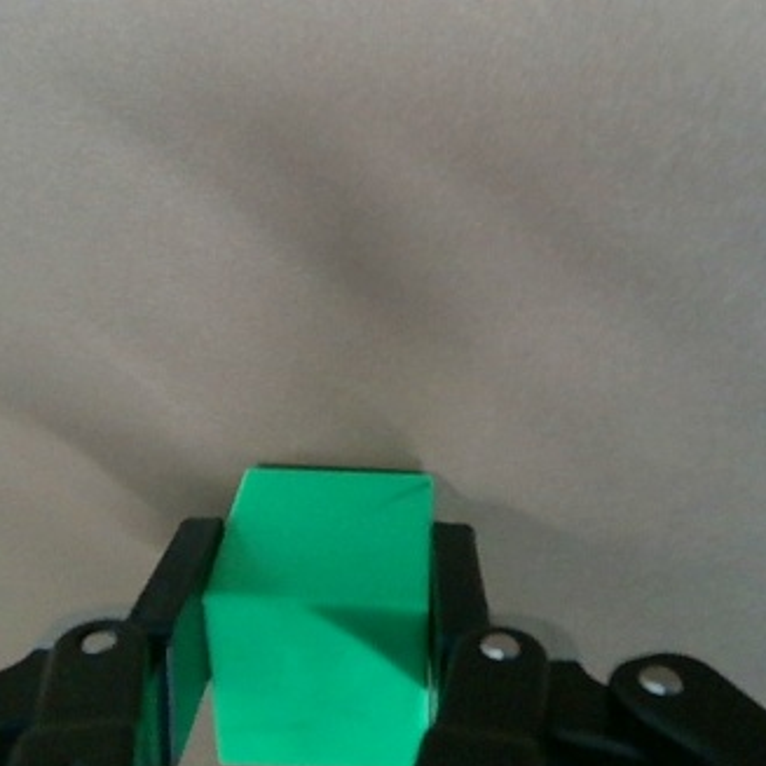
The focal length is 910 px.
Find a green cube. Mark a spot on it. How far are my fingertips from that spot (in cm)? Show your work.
Where the fingertips would meet: pixel (322, 613), depth ≈ 16.4 cm
Green cube: pixel (319, 619), depth ≈ 12.8 cm
Forward = object depth − fingertip depth = 12.8 − 16.4 = -3.6 cm
Right of the fingertips ≈ 0.2 cm
Down from the fingertips ≈ -1.3 cm
Straight-line distance = √(forward² + right² + down²) = √((-3.6)² + 0.2² + (-1.3)²) = 3.8 cm
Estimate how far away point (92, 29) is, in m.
0.135
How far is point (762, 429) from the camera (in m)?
0.142
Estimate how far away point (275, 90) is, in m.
0.135
